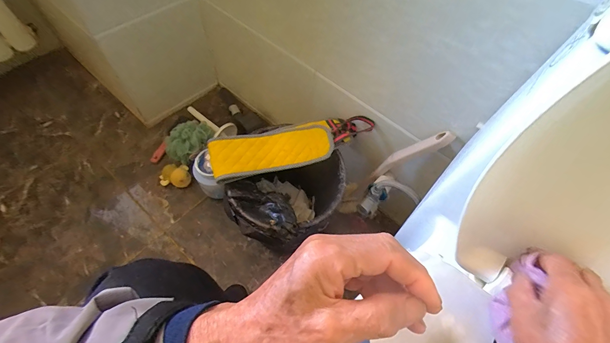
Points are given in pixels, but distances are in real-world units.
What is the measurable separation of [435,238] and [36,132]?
111.3 centimetres

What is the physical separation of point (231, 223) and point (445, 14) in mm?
652

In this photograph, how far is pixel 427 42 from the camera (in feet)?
1.479

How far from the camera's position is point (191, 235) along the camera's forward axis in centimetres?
76.6

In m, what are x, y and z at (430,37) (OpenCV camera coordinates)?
(0.189, -0.202, 0.441)

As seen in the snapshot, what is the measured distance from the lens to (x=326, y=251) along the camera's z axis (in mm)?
179

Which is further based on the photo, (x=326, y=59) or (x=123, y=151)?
(x=123, y=151)

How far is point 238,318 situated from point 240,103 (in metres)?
0.934

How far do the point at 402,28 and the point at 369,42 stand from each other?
78 mm

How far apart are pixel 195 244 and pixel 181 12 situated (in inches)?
25.44

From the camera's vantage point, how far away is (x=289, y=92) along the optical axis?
0.824 m

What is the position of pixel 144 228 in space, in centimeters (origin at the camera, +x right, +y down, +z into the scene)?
(-42.5, 15.2, 77.4)

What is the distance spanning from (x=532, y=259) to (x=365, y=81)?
41.1 cm

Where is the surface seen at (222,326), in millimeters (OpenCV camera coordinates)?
(-53, 99, 187)

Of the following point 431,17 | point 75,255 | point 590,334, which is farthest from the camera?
point 75,255

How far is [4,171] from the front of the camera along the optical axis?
2.694ft

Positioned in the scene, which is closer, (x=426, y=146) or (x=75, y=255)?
(x=426, y=146)

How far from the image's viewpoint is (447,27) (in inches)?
16.25

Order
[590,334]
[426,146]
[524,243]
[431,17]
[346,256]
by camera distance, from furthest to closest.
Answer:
[426,146], [431,17], [524,243], [590,334], [346,256]

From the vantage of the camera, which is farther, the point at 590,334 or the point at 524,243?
the point at 524,243

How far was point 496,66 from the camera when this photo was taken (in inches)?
15.42

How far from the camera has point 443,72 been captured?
1.519 ft

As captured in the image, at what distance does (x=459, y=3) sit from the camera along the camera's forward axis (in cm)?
38.0
